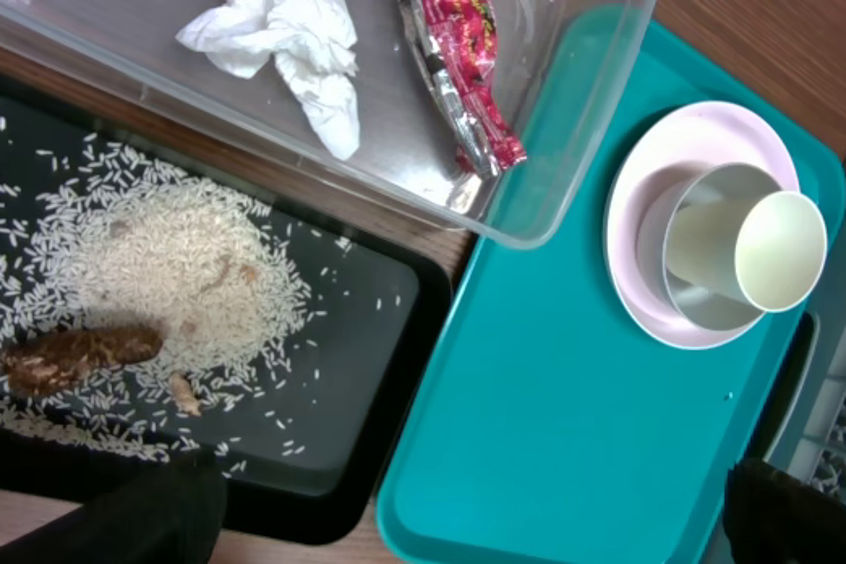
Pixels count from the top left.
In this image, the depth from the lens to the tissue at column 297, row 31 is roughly 24.5 centimeters.
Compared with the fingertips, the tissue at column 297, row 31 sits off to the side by 8.4 centimeters left.
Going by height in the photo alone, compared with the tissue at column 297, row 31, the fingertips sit lower.
